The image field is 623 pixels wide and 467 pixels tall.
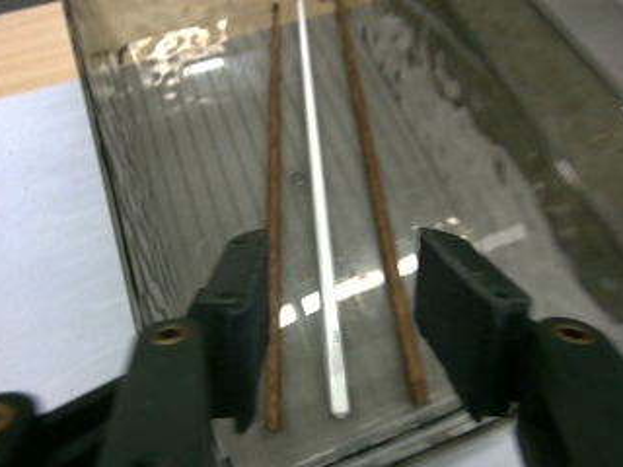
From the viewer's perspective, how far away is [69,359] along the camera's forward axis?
0.188m

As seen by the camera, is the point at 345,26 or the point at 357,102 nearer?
the point at 357,102

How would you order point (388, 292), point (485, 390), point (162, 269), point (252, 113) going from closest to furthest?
point (485, 390) → point (162, 269) → point (388, 292) → point (252, 113)

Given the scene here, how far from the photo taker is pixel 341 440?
0.179 meters

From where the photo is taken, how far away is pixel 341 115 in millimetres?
244

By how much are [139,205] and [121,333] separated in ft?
0.212

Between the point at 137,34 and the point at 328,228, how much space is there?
0.567 ft

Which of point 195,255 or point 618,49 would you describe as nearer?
point 195,255

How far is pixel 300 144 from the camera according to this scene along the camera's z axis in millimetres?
236

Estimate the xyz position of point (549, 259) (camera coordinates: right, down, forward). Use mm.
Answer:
(122, 13, 217)

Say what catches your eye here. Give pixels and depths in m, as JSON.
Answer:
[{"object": "white chopstick", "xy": [316, 205], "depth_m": 0.221}]

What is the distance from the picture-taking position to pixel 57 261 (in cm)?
20.5

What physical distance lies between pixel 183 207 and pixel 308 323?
0.088m

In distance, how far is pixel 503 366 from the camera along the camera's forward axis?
2.87 inches

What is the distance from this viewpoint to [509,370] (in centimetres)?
7.3

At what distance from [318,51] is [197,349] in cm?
23.8

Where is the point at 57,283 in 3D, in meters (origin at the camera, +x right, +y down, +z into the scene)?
(-0.122, 0.024, 0.201)

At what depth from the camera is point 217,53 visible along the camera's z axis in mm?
259
